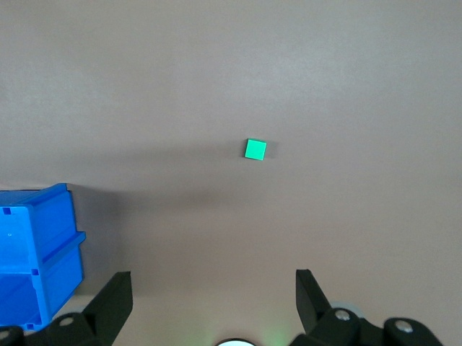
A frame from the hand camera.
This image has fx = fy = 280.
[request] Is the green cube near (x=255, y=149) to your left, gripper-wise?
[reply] no
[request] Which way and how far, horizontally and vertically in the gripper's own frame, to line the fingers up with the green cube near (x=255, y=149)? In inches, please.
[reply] right 2.3 in, up 2.5 in
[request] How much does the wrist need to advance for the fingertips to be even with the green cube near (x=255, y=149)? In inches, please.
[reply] 15.5 in
